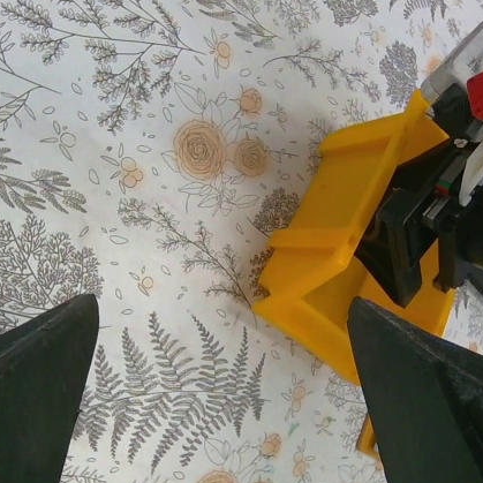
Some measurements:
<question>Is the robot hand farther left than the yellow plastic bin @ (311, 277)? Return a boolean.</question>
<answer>True</answer>
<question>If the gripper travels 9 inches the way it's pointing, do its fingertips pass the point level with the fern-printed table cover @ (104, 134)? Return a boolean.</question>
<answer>True</answer>
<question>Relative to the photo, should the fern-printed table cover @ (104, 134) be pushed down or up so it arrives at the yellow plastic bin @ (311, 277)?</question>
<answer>Down.</answer>
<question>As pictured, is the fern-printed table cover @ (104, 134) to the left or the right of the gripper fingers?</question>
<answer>Left.</answer>
